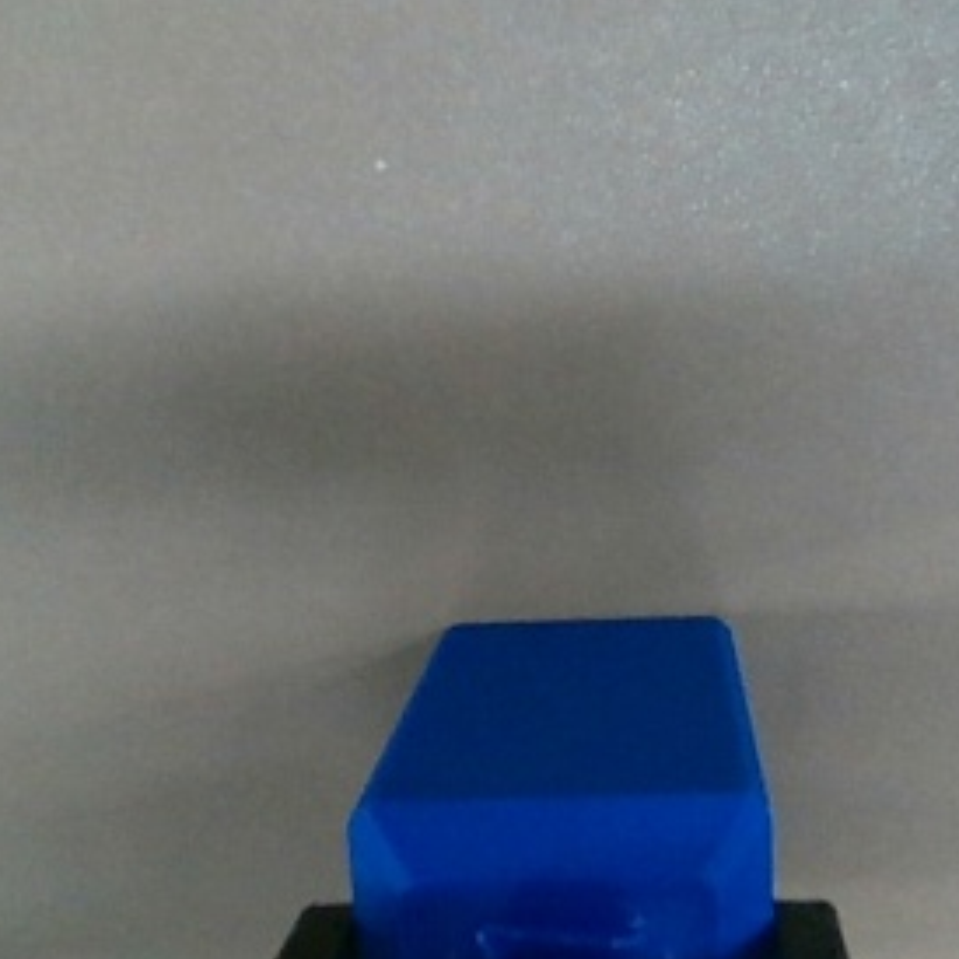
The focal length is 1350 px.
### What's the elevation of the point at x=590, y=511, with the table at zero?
About 0.000 metres

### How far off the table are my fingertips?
About 0.057 metres

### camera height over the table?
About 0.201 metres

